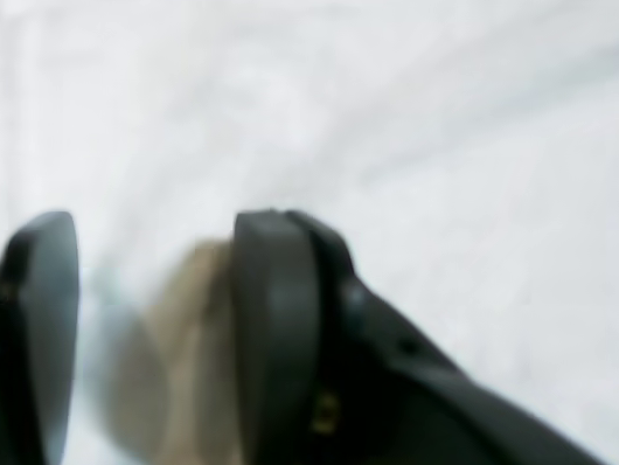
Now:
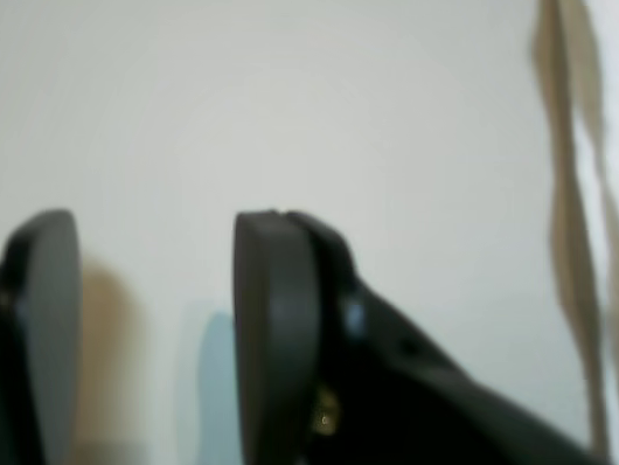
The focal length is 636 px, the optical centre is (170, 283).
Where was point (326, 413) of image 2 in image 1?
on the gripper
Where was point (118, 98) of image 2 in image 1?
out of view
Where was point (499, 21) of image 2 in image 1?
out of view
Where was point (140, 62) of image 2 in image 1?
out of view
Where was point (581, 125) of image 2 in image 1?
out of view
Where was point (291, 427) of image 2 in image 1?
on the gripper
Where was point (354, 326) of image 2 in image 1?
on the gripper
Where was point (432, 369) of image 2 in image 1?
on the gripper
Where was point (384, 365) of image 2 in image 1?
on the gripper
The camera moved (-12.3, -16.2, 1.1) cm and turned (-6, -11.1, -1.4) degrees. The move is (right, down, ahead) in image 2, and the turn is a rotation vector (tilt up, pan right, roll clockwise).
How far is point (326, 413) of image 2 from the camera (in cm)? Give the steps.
Same point in image 1: it moves with the camera, so can't triangulate
Depth ≈ 9.3 cm
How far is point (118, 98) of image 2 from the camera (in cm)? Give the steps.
Same point in image 1: out of view, so can't triangulate
Depth ≈ 18.6 cm
